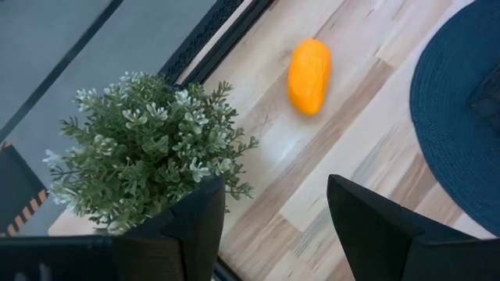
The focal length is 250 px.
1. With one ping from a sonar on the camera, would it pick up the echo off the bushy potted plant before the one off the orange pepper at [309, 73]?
yes
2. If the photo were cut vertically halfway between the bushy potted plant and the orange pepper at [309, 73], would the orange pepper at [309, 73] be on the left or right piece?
right
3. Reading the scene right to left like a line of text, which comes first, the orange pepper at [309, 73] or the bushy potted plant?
the orange pepper
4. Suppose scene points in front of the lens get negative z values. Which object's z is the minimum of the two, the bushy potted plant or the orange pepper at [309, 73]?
the orange pepper
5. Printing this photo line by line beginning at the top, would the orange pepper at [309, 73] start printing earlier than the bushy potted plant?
yes
